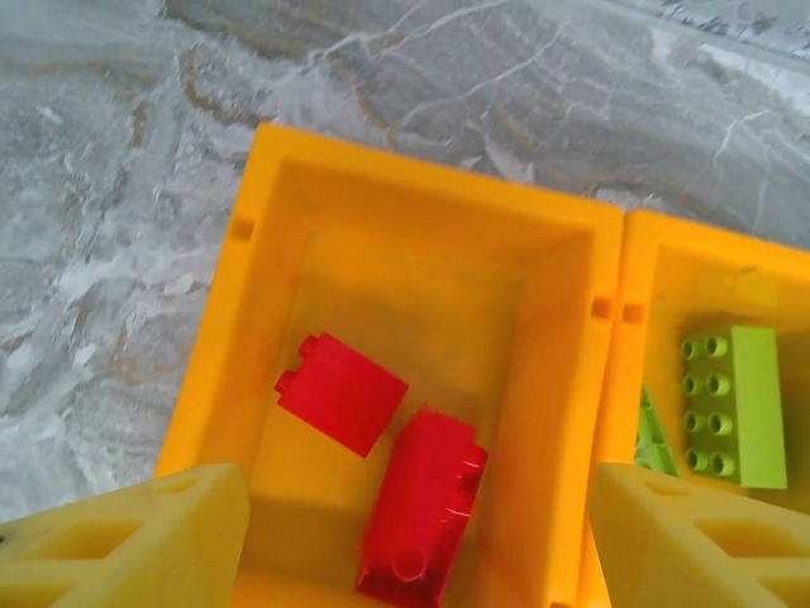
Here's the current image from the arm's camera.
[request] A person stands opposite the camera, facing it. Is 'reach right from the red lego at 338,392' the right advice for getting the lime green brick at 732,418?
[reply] No
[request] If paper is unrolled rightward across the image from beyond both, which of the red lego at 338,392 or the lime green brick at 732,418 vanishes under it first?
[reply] The red lego
